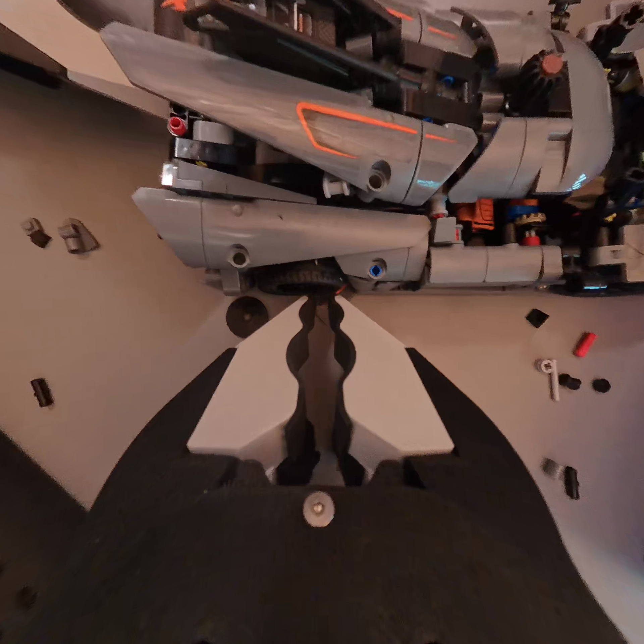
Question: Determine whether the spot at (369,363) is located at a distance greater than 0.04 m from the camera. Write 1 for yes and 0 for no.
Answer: 1

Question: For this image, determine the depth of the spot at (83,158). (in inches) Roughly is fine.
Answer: Approximately 6 in.

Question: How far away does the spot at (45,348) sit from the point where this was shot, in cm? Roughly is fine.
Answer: It's 16 cm away.

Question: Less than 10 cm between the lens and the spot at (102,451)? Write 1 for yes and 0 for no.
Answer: 0

